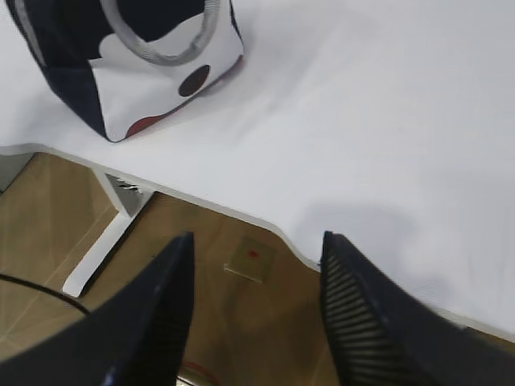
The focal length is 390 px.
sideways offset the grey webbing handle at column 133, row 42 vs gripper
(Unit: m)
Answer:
0.111 m left, roughly.
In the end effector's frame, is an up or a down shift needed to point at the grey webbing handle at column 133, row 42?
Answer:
The gripper should go up.
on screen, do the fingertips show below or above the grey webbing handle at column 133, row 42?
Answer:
In the image, the fingertips are below the grey webbing handle at column 133, row 42.
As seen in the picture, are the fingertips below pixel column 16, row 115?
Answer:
Yes.
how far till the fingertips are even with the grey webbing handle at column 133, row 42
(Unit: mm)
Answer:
Close to 302 mm.
